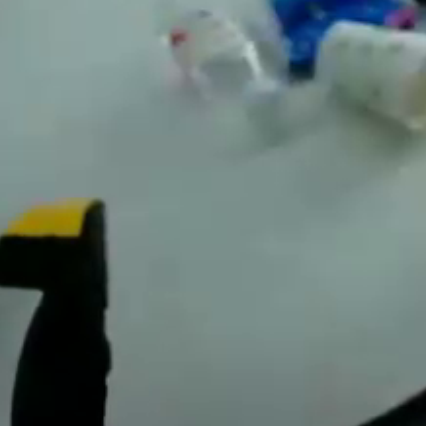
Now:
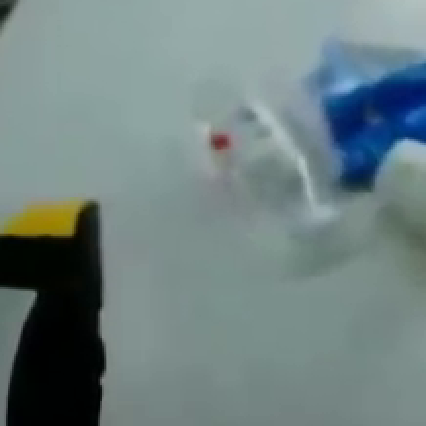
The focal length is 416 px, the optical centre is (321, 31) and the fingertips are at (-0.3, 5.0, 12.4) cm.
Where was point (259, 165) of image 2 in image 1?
[214, 53]
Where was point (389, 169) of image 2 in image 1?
[327, 45]
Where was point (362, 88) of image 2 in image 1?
out of view
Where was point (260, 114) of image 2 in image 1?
[214, 13]
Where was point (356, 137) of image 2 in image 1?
[302, 29]
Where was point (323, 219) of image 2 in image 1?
[269, 89]
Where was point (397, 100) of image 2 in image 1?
out of view
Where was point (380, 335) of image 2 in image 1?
[329, 196]
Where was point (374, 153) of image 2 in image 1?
[316, 37]
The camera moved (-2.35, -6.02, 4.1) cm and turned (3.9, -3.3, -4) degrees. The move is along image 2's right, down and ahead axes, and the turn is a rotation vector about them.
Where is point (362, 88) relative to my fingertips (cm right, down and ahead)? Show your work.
Same point in image 1: out of view, so can't triangulate
Depth by eye ≈ 32.5 cm
Right of the camera = (x - centre x) · depth / focal length = (362 - 321) · 32.5 / 416 = 3.2 cm
Down from the camera = (y - centre y) · depth / focal length = (88 - 31) · 32.5 / 416 = 4.5 cm
Offset = (right, down, depth) - fingertips = (3.2, 4.5, 32.5) - (-0.3, 5.0, 12.4) = (3.5, -0.5, 20.1) cm
Between the fingers? no
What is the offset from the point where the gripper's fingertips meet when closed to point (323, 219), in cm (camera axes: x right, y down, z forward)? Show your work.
Same point in image 1: (269, 89)
Lens distortion: too large to triangulate
Depth by eye ≈ 24.5 cm
Right of the camera ≈ 0.1 cm
Down from the camera ≈ 11.9 cm
Offset = (right, down, depth) - fingertips = (0.1, 11.9, 24.5) - (-0.3, 5.0, 12.4) = (0.4, 6.9, 12.1) cm
Between the fingers? no
